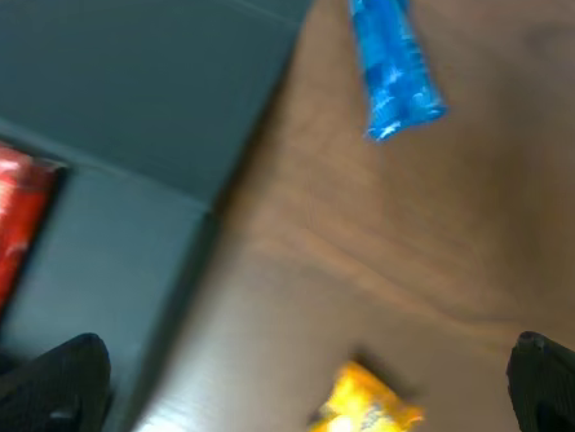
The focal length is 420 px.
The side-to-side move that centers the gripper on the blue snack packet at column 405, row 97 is 3 in right.
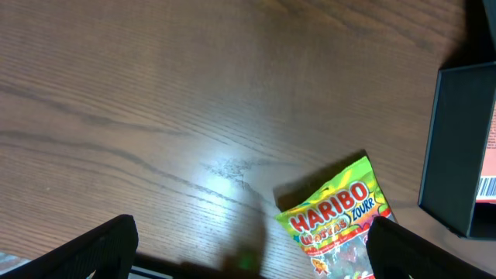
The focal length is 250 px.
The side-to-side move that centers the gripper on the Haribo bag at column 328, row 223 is 4 in right.
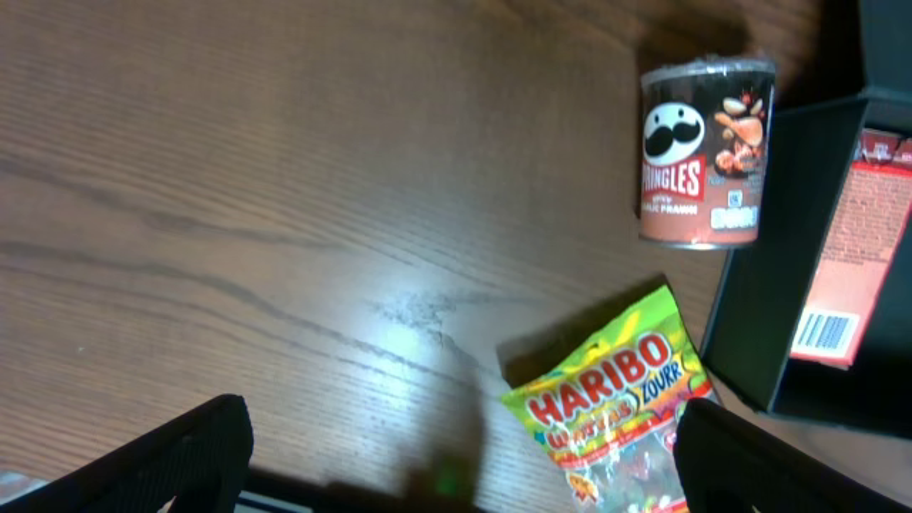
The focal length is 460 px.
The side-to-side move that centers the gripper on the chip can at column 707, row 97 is 5 in right.
